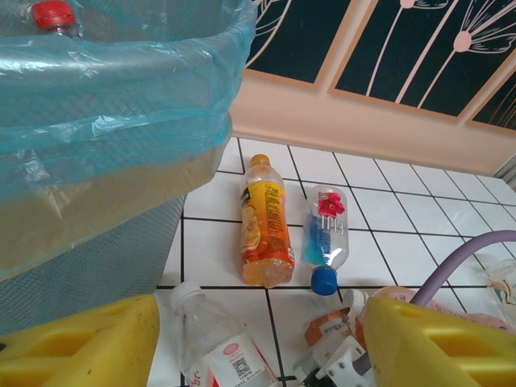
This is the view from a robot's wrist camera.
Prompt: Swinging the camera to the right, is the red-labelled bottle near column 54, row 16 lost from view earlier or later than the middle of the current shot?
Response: earlier

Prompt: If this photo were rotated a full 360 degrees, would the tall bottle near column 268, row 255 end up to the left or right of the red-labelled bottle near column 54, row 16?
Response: right

